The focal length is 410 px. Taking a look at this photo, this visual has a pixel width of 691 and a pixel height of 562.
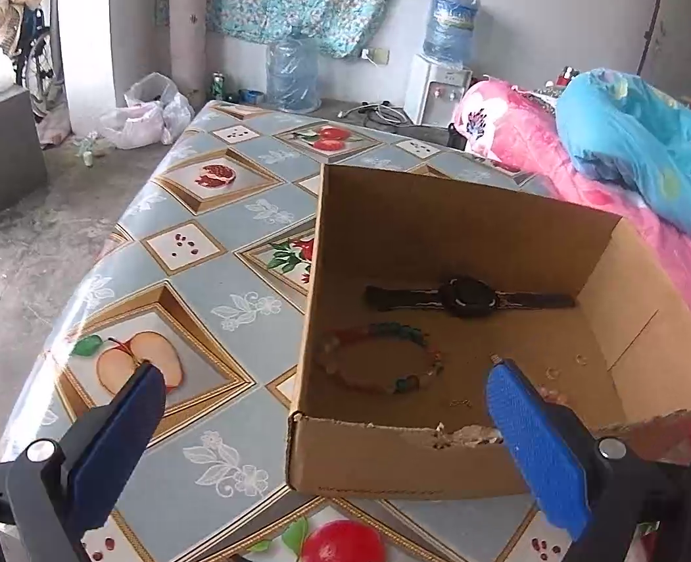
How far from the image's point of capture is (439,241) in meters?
0.35

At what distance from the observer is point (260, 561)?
192 mm

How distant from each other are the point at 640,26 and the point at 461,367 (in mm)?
2768

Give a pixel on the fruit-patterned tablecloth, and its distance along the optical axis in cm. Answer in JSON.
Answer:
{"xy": [219, 298], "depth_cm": 33.9}

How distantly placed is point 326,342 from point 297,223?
0.539ft

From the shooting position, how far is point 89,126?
152.5cm

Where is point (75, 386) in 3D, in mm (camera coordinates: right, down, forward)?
(-201, 83, 248)

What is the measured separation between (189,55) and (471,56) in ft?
5.02

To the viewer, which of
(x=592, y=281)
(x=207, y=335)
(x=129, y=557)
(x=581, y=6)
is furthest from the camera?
(x=581, y=6)

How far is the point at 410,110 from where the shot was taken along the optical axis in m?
2.08

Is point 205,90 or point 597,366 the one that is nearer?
point 597,366

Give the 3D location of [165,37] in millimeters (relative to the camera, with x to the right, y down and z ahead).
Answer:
(-934, -1259, 1674)

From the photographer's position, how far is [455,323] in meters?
0.35

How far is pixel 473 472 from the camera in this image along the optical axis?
0.629 ft

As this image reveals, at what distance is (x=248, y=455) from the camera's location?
24.3 cm

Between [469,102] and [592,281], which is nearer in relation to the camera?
[592,281]

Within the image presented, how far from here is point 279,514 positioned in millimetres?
217

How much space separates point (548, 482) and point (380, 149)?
59.1 centimetres
